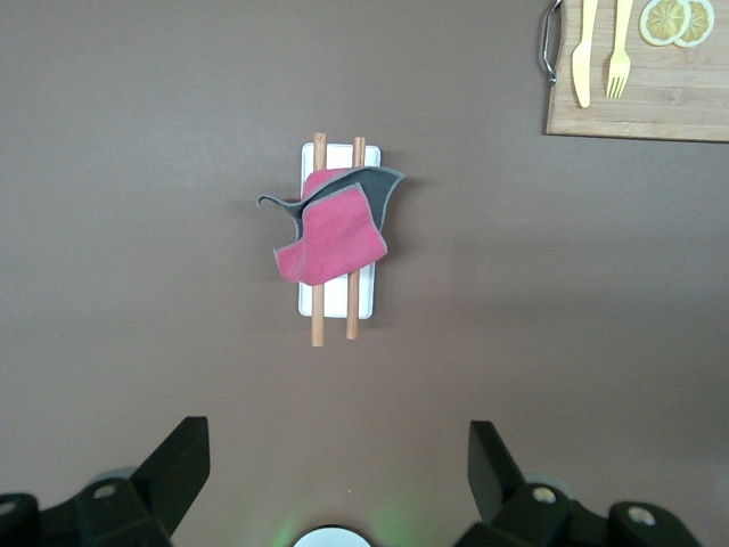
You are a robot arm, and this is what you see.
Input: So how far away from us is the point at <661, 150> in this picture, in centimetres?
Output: Estimated at 60.5 centimetres.
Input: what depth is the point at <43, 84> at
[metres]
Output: About 0.584 metres from the camera.
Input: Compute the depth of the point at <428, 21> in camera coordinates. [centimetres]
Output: Around 57.3 centimetres.
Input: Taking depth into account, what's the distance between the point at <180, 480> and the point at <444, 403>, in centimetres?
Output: About 58.8 centimetres.
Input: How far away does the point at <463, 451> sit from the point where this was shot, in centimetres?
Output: Around 69.0 centimetres.
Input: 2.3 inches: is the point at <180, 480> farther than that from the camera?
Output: Yes
